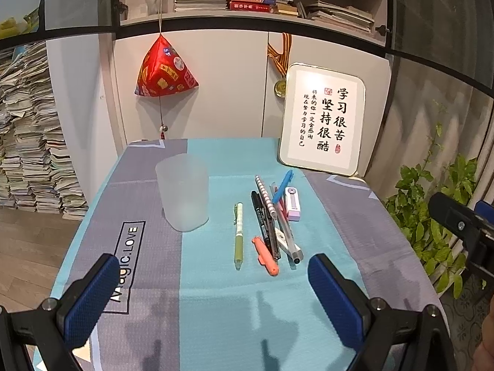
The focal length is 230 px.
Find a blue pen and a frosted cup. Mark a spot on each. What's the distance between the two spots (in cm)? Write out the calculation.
Blue pen: pixel (286, 181), depth ≈ 42.2 cm
Frosted cup: pixel (184, 205), depth ≈ 30.9 cm
Difference across the image ≈ 18.3 cm
Depth difference = 42.2 − 30.9 = 11.3 cm
Straight-line distance = √(difference across the image² + depth difference²) = √(18.3² + 11.3²) = 21.5 cm
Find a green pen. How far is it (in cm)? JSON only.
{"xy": [239, 205], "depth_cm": 37.3}
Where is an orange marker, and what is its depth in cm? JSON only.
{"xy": [266, 259], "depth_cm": 28.4}
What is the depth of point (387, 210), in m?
0.51
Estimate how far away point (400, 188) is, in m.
0.52
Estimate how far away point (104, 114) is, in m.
0.68
